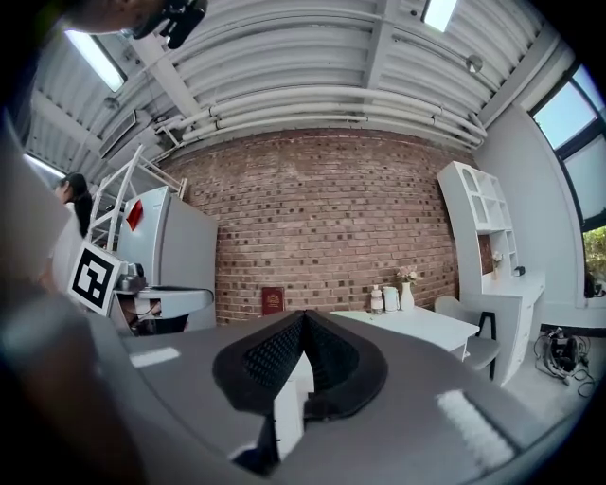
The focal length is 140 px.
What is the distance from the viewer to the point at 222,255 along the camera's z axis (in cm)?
108.7

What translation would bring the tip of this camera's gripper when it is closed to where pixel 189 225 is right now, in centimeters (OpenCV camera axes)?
(-73.3, -14.3, 66.0)

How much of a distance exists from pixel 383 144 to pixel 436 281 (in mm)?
1413

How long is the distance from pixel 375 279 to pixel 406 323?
0.395 metres

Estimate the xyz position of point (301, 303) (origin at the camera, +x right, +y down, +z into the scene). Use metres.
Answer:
(-0.032, 0.463, 0.991)

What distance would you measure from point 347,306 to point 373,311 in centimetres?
18.5

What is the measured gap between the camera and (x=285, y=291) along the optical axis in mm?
1013

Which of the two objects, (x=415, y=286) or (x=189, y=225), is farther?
(x=415, y=286)

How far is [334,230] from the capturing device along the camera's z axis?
42.47 inches

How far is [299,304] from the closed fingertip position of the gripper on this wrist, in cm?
97.8

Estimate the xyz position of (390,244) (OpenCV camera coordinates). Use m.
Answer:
(0.667, 0.038, 1.035)

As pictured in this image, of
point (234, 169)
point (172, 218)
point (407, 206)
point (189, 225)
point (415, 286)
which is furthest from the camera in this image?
point (234, 169)

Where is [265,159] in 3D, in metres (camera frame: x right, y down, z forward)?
(-0.386, -0.770, 1.241)

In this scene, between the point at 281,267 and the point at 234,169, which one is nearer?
the point at 281,267

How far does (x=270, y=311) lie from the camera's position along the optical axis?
94.0 centimetres

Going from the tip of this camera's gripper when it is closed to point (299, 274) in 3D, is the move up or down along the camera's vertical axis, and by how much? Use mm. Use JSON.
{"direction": "down", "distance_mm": 198}

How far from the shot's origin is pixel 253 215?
3.730 feet

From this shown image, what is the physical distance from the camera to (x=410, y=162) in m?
1.167

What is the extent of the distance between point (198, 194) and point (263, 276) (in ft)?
3.539

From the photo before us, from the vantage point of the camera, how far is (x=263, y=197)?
3.815ft

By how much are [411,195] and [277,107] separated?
1.492 meters

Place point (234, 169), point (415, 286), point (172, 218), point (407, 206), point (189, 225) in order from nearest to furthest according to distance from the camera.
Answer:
point (172, 218), point (189, 225), point (415, 286), point (407, 206), point (234, 169)

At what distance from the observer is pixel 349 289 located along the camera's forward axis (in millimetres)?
993

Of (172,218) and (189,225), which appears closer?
(172,218)

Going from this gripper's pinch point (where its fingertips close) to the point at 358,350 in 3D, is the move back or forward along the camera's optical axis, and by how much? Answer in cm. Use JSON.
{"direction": "back", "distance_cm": 6.0}

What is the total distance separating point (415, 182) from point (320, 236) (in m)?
1.073

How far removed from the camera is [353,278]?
1006 millimetres
